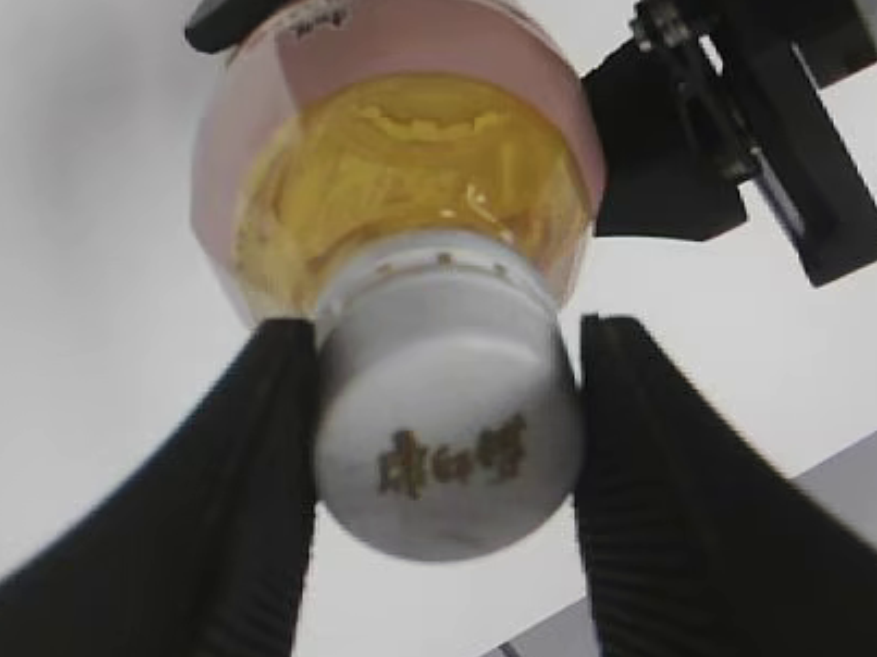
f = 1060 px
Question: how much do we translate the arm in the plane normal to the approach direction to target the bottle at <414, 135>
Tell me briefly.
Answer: The move is 0.4 cm left and 2.4 cm up.

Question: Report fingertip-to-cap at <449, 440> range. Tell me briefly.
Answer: Close to 1.8 cm.

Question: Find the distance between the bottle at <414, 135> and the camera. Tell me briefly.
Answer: Approximately 13.1 cm.

